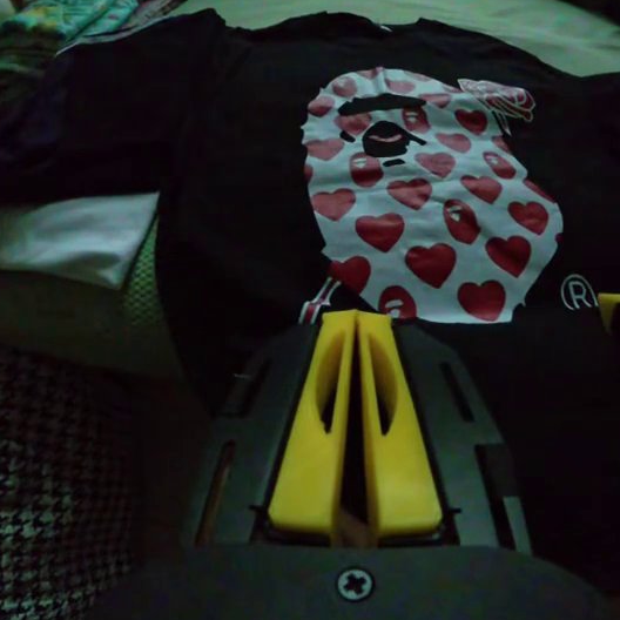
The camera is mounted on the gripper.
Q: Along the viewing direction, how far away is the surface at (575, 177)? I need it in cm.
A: 24.9 centimetres
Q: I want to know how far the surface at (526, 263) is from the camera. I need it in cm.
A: 22.2 centimetres
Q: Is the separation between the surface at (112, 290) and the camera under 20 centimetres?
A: no
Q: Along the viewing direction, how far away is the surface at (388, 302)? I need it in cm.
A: 22.8 centimetres
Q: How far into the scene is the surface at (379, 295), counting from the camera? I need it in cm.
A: 23.0 centimetres
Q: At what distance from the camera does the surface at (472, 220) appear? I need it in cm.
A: 24.0 centimetres
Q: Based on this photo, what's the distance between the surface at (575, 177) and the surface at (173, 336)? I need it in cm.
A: 40.4 centimetres
